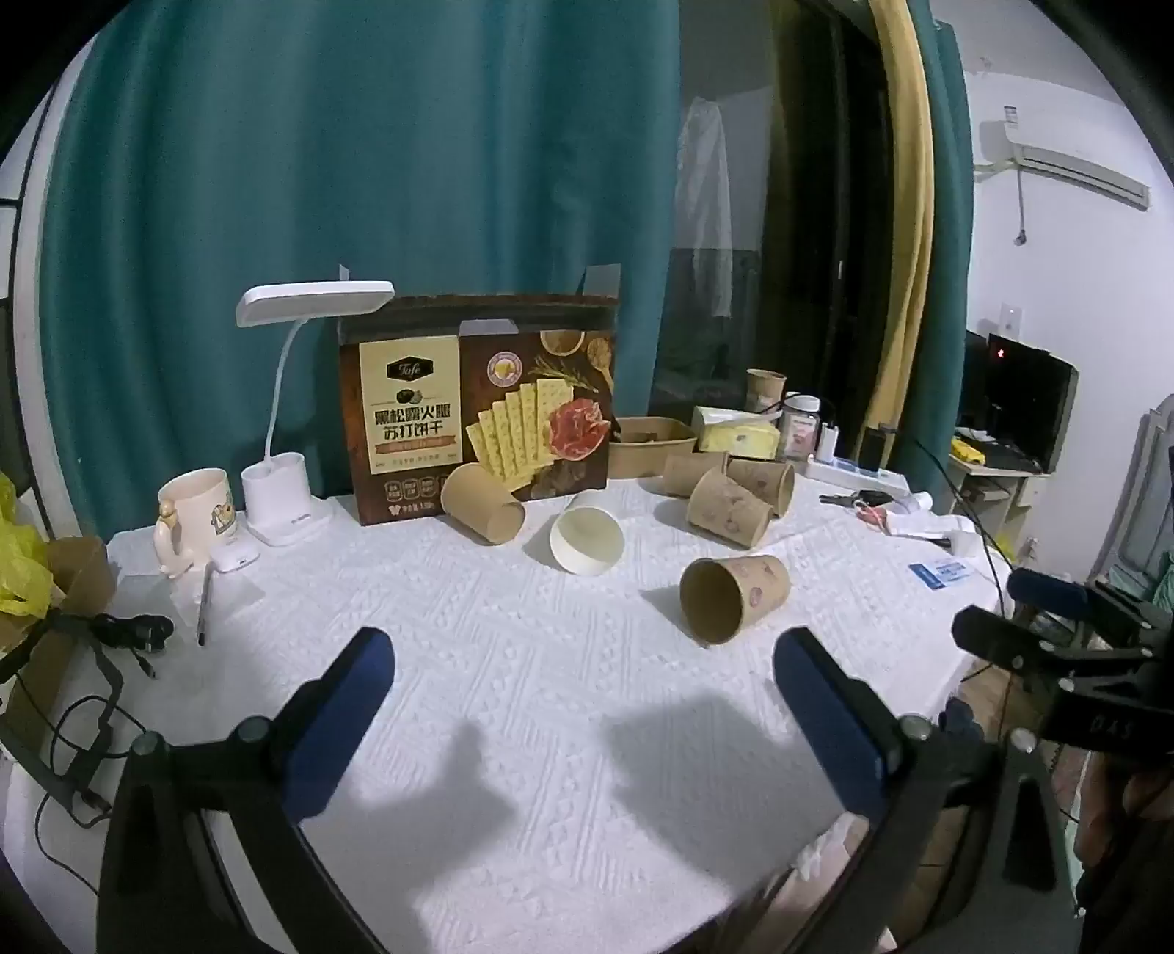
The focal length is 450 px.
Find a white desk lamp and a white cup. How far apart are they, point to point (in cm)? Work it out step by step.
White desk lamp: pixel (283, 514), depth ≈ 45.3 cm
White cup: pixel (585, 534), depth ≈ 43.5 cm
Offset in the image plane ≈ 35.8 cm
Depth offset = 45.3 − 43.5 = 1.8 cm
Straight-line distance = √(offset in the image plane² + depth offset²) = √(35.8² + 1.8²) = 35.8 cm
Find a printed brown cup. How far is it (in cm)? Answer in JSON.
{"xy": [743, 577], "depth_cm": 33.1}
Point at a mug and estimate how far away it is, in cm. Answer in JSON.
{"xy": [197, 514], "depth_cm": 35.7}
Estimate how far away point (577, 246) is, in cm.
56.2
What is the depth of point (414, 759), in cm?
23.8
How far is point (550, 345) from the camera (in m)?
0.498
